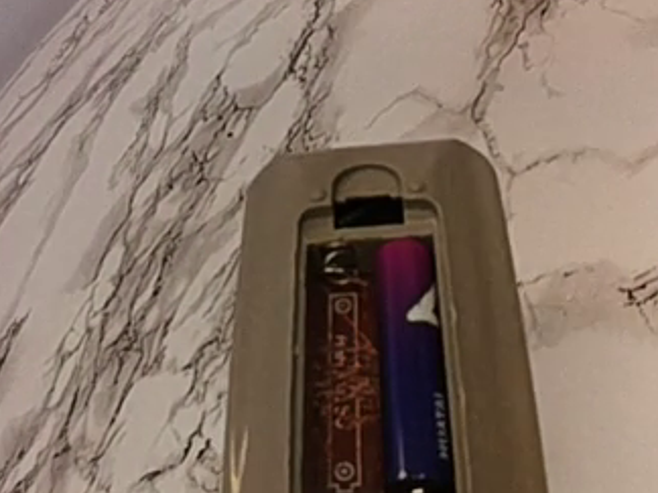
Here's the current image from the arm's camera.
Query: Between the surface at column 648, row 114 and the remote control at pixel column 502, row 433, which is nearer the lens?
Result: remote control at pixel column 502, row 433
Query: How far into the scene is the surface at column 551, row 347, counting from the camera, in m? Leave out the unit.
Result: 0.159
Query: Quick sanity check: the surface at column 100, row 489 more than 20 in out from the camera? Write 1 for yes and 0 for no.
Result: 0
